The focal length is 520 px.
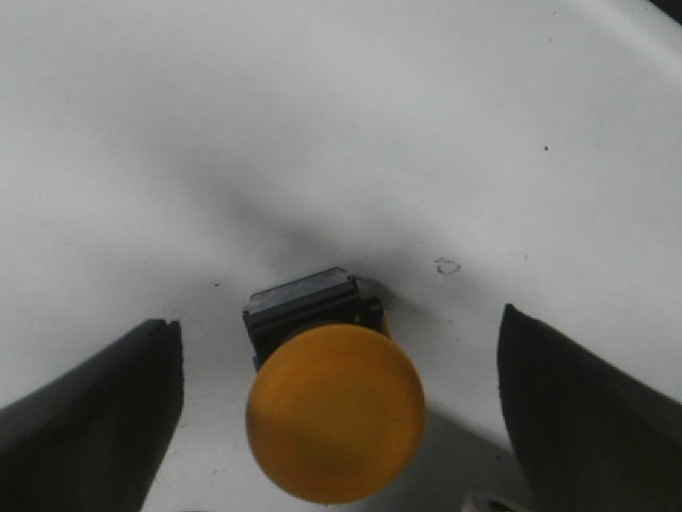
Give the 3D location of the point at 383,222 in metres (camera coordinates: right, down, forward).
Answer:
(0.015, -0.004, 0.184)

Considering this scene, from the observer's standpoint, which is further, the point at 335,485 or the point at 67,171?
the point at 67,171

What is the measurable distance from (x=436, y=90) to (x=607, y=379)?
12.4 centimetres

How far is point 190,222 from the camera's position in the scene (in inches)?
6.84

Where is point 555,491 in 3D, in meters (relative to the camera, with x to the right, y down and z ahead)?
(0.036, 0.044, 0.089)

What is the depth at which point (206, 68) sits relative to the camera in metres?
0.170

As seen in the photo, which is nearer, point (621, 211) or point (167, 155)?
point (167, 155)

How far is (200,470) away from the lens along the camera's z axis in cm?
18.4

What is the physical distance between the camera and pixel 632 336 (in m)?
0.205

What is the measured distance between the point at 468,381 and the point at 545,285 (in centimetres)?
4.6

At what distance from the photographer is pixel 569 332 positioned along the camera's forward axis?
0.200m

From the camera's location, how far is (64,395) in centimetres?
7.7

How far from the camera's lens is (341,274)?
0.558 ft

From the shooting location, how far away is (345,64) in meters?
0.177

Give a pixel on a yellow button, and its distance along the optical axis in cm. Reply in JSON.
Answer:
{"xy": [336, 411], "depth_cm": 10.9}

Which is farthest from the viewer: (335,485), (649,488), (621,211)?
(621,211)

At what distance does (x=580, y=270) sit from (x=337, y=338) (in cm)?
12.7

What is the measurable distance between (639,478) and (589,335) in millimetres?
142
